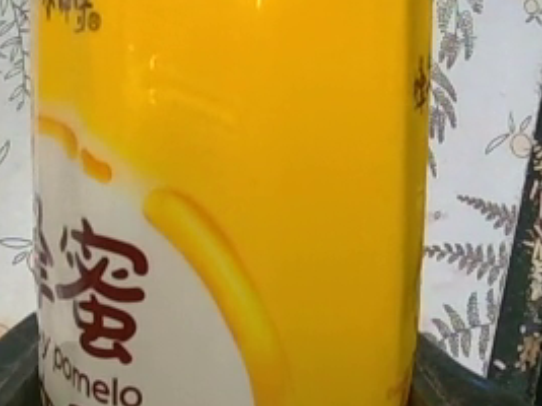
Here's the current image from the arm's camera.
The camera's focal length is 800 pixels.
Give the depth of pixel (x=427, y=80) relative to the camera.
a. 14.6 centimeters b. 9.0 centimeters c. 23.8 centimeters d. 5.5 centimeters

b.

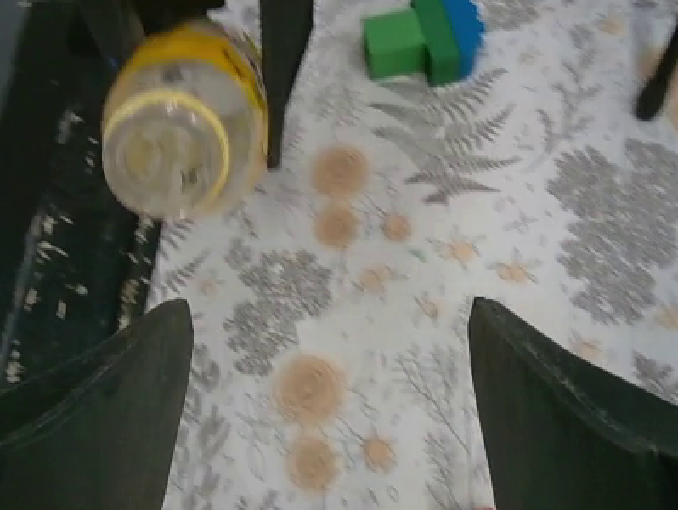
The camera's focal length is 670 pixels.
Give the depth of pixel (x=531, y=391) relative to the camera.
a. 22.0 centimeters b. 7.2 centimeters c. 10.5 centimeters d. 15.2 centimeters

c.

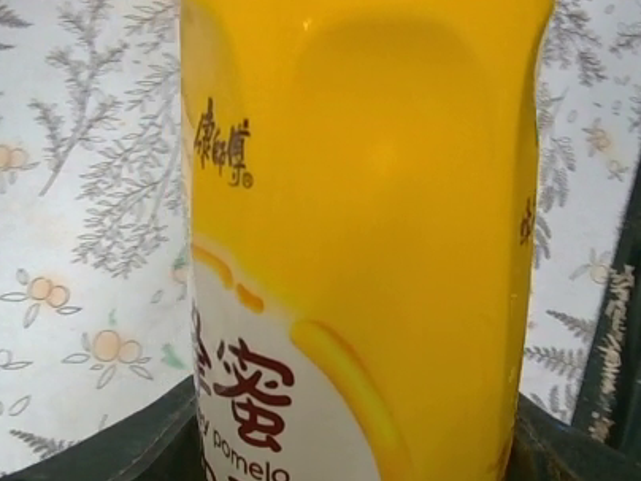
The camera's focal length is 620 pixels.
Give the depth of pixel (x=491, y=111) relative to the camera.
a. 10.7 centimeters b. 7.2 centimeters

b.

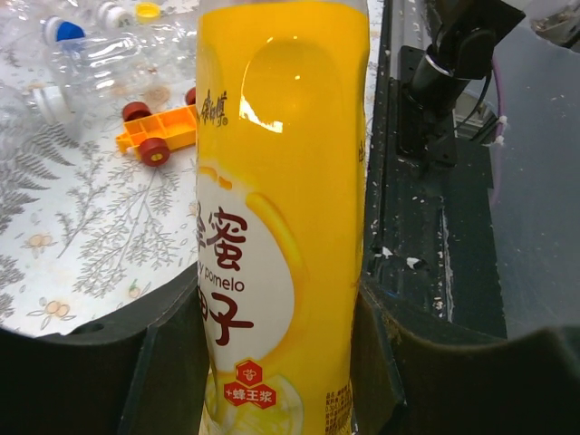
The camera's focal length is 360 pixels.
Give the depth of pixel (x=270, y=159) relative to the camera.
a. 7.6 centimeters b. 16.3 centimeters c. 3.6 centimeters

a.

